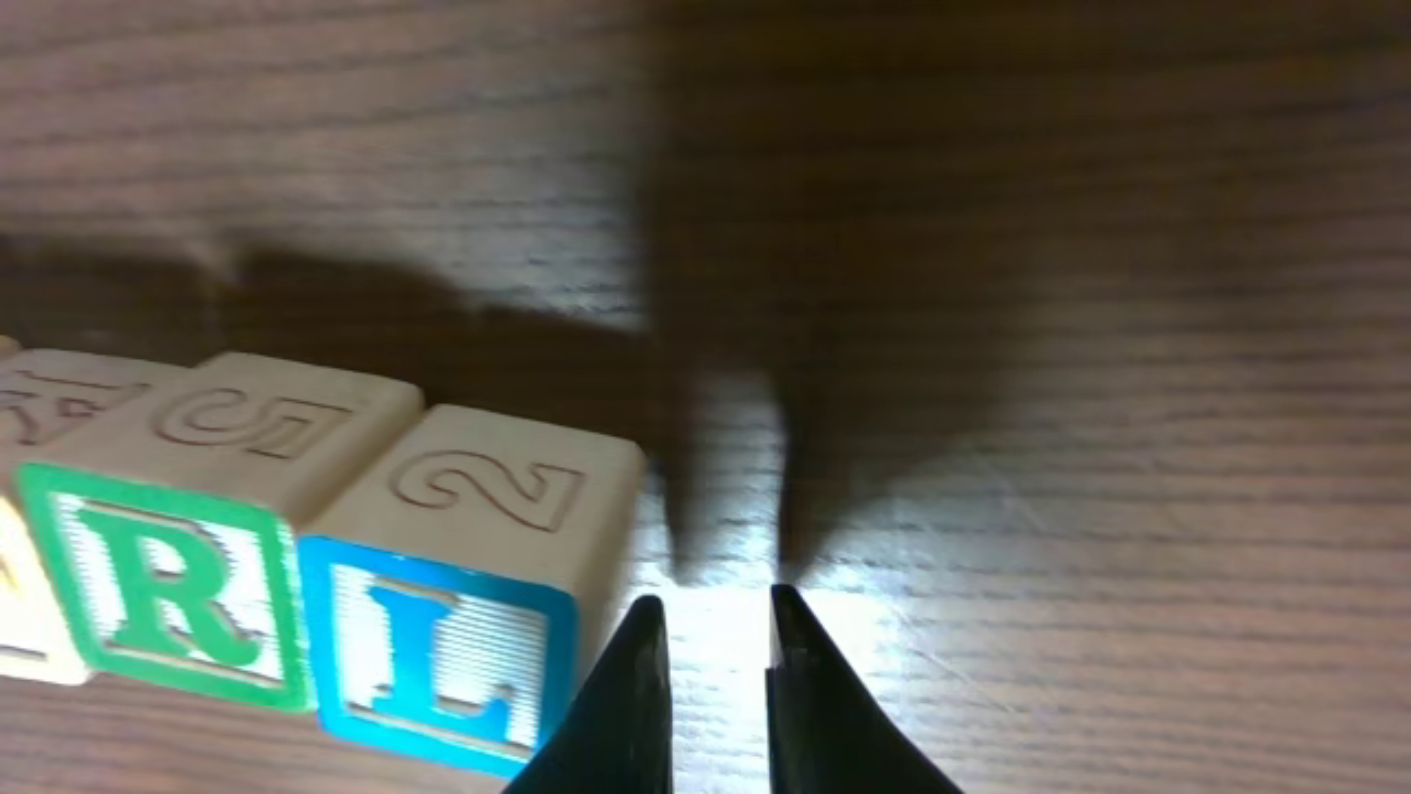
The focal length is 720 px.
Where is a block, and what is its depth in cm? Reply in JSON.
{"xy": [168, 503], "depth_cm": 7.4}
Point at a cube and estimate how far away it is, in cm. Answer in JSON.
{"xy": [60, 387], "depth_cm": 9.2}
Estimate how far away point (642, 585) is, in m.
0.106
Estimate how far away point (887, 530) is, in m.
0.096
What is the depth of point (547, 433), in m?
0.095
